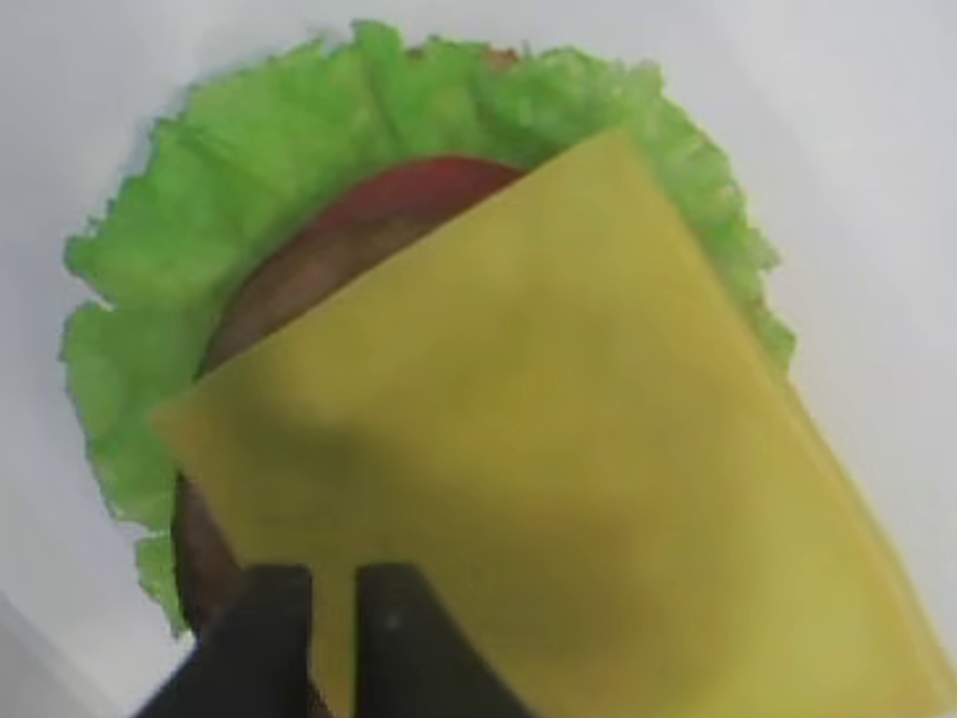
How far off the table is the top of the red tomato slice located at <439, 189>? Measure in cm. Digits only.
3.8
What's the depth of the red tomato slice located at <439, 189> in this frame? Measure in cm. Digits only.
19.3
